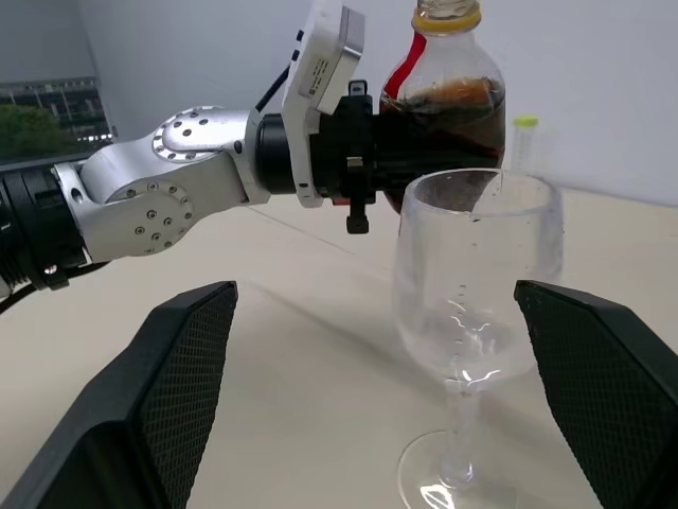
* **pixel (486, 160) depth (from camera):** 22.7 cm
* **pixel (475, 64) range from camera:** 20.4 cm
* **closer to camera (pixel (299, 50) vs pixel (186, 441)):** Pixel (186, 441)
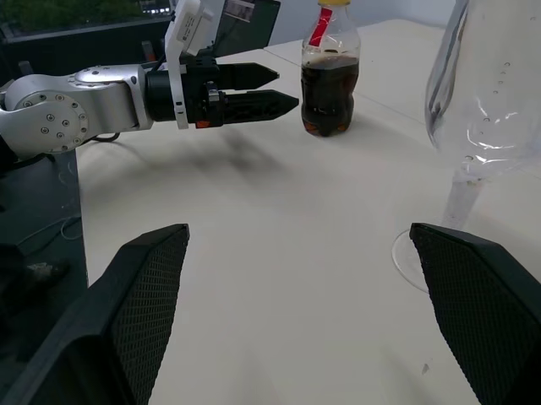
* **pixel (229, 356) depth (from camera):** 20.3 cm
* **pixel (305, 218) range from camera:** 29.2 cm
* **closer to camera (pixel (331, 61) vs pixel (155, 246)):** Pixel (155, 246)
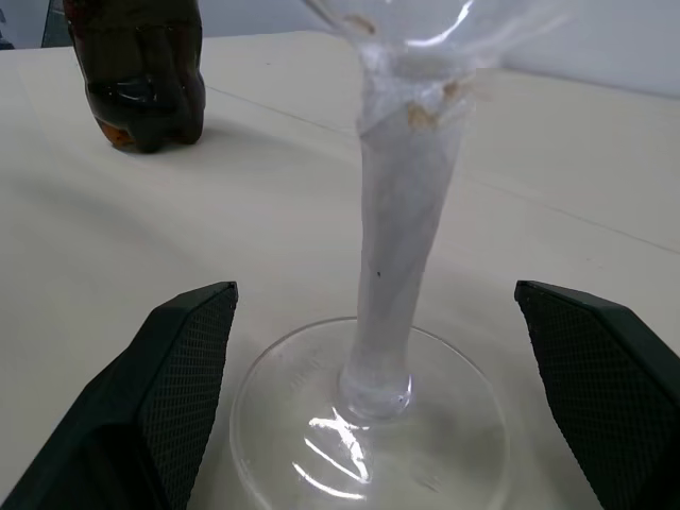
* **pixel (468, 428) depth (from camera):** 10.4 cm
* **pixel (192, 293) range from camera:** 8.7 cm
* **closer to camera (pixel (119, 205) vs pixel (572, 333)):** Pixel (572, 333)
